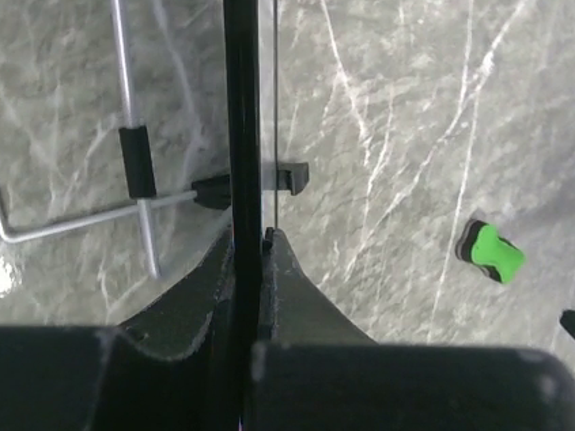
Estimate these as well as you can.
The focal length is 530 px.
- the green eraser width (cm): 3
